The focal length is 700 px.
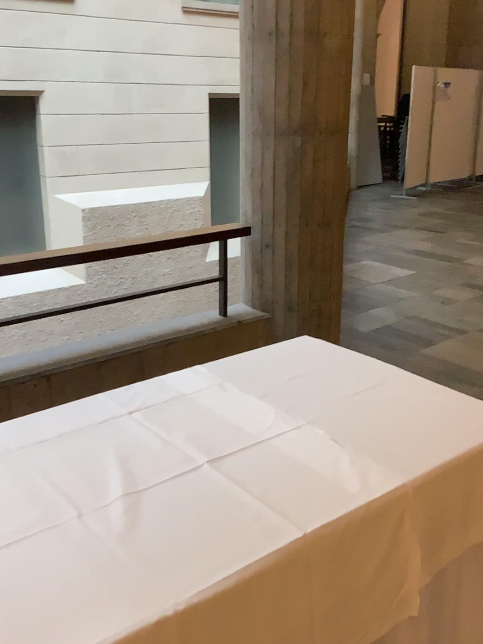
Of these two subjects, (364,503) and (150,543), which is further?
(364,503)

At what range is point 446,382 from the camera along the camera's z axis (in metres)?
3.87

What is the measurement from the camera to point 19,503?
4.81ft

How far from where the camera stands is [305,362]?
2.18 m

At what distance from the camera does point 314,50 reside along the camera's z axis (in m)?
3.09

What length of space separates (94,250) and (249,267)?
0.89m

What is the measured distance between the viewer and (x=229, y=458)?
1.65 metres

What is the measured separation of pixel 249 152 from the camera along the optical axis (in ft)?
10.7

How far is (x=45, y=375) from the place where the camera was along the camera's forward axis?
2878 mm

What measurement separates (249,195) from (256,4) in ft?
2.80

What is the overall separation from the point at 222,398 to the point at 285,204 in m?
1.59

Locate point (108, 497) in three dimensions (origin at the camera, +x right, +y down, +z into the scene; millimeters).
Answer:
(-277, 363, 1484)

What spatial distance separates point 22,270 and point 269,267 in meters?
1.20

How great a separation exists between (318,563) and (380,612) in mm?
269

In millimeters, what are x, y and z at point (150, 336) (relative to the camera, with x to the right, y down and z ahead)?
(-415, 64, 3228)

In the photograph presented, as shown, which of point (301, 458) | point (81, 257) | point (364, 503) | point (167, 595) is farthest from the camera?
point (81, 257)

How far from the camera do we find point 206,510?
1.44m

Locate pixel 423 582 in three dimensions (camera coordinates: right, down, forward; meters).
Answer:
(0.43, 0.61, 1.67)

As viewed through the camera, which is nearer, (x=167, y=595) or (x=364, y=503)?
(x=167, y=595)

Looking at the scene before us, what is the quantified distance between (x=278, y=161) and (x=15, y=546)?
2333 mm

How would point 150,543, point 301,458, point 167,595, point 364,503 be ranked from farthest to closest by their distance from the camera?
point 301,458
point 364,503
point 150,543
point 167,595

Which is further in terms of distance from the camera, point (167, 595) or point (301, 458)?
point (301, 458)

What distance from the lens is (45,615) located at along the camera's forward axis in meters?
1.17
